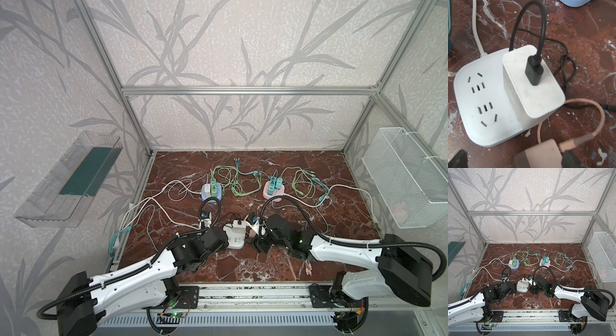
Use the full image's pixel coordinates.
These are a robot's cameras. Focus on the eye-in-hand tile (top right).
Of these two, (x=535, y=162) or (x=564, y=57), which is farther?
(x=564, y=57)

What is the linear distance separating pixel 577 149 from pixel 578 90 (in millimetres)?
70

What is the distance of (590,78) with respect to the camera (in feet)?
0.704

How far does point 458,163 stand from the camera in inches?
3.08

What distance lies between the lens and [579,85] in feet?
0.688

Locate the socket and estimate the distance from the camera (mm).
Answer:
(489,101), 157 mm

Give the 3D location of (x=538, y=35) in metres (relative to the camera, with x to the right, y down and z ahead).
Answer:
(0.009, -0.074, 0.232)

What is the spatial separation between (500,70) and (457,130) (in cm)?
9.0

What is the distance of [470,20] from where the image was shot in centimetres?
23.4

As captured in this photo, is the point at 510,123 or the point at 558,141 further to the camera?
the point at 558,141

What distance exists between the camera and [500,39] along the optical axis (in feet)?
0.739

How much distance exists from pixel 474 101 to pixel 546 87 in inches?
3.56

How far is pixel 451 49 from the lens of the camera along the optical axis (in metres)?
0.208

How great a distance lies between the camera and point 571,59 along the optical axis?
221mm

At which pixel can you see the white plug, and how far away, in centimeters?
(532, 88), 10.7 centimeters

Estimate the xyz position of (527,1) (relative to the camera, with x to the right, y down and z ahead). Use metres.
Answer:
(-0.010, -0.145, 0.260)

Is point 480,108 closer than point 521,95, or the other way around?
point 521,95

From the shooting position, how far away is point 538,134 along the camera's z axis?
0.590 ft
